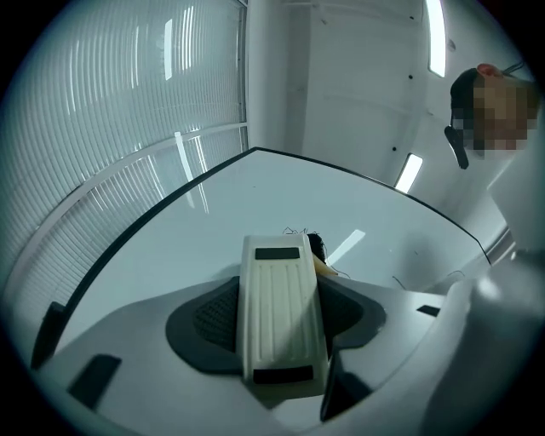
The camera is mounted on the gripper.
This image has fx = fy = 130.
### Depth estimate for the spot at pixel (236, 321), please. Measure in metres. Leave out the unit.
0.073

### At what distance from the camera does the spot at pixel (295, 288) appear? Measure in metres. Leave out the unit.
0.079

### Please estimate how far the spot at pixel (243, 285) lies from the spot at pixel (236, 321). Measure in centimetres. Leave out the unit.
2.8

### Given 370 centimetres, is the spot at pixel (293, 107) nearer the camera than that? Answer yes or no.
yes

